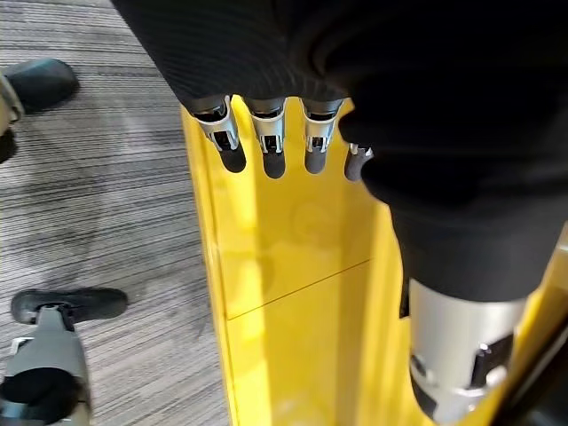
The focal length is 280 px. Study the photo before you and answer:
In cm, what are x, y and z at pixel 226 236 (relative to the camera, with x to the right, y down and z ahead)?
(-10.4, 1.2, 45.5)

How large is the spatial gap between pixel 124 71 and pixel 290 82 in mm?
552

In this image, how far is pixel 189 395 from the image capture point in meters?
0.73

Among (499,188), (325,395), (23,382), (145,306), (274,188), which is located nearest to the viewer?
(499,188)

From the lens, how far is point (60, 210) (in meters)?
0.50

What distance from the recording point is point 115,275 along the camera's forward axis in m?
0.57

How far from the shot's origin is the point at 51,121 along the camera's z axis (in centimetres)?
46.5

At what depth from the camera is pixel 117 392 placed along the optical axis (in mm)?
633

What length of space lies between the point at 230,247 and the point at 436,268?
1.394 feet

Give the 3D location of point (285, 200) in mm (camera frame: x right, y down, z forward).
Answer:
(-8, -51, 488)

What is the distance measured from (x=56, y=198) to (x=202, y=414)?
2.151 ft

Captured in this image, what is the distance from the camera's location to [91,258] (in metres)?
0.54

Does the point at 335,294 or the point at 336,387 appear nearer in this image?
the point at 335,294

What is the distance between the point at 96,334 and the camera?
58.0 centimetres

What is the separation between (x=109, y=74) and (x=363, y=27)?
591 mm

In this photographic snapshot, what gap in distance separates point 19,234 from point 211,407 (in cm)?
62.9

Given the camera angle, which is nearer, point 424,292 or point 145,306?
point 424,292

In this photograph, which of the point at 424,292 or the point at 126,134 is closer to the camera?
the point at 424,292

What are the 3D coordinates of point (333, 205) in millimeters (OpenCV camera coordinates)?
(85, -46, 547)

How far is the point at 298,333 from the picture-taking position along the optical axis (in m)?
0.61

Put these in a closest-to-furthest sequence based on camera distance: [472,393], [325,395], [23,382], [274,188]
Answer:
[472,393], [23,382], [274,188], [325,395]

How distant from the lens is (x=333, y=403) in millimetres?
756

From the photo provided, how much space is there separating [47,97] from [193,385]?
699 mm
